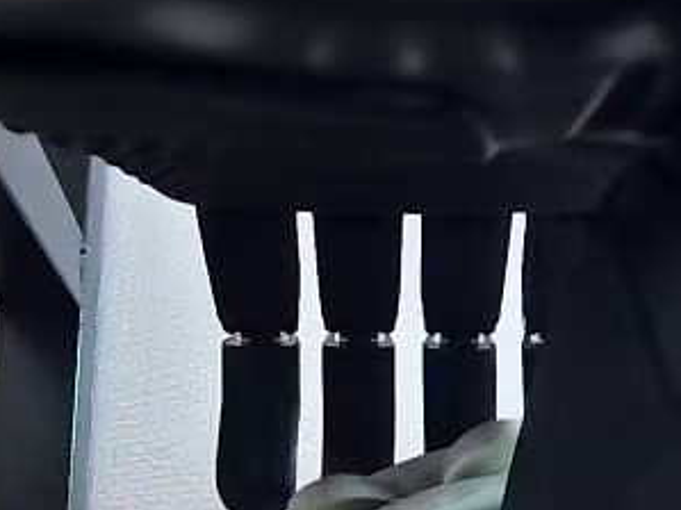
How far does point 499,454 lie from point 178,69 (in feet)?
0.185

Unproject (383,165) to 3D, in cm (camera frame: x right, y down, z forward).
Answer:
(0.4, -0.7, 5.7)

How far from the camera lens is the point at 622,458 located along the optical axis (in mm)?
43

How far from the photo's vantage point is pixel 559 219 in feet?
0.205

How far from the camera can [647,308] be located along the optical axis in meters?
0.044

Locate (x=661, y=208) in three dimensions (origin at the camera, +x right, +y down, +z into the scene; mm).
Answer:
(22, -3, 46)

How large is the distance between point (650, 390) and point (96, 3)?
4.1cm

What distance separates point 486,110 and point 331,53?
12 mm

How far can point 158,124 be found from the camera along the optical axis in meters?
0.051

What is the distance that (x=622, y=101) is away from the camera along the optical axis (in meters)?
0.049

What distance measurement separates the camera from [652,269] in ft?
0.146

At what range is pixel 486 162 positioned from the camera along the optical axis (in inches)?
2.20

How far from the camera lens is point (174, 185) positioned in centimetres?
7.2

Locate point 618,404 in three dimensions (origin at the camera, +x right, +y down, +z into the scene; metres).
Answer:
(0.019, 0.010, 0.044)

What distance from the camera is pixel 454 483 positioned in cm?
7.9
